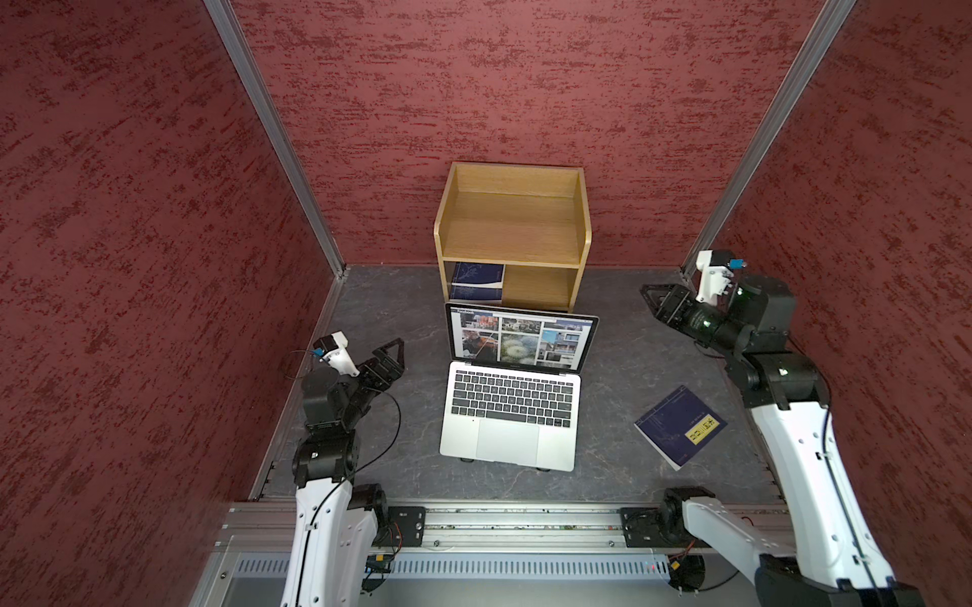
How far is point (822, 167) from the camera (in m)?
0.767
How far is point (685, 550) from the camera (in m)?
0.730
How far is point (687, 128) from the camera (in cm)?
91.1
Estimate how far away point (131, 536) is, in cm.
56.6
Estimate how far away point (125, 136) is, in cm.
55.2
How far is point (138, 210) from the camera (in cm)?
57.2
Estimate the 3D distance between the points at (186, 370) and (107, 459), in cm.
16.5
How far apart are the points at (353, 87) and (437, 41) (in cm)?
22.3
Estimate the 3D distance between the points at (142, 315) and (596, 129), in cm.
97.8
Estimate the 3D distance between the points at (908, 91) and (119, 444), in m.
1.364
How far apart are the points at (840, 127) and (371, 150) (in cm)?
103.5
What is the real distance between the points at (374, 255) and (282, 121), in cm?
45.8
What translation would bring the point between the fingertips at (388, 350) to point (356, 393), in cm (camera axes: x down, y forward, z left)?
5.8, -12.5, 1.9
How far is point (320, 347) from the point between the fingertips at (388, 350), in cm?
14.2
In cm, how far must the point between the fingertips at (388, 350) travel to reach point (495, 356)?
23.3
